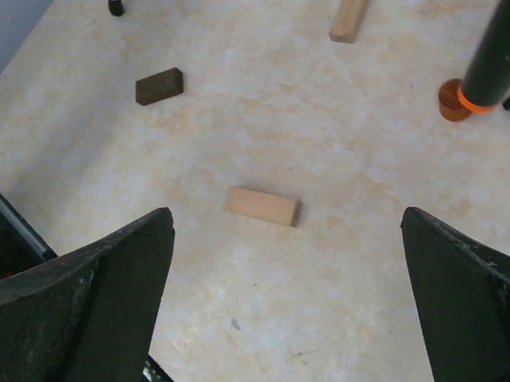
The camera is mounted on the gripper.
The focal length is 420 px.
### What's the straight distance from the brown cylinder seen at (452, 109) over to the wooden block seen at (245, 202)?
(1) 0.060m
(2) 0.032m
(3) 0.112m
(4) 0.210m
4

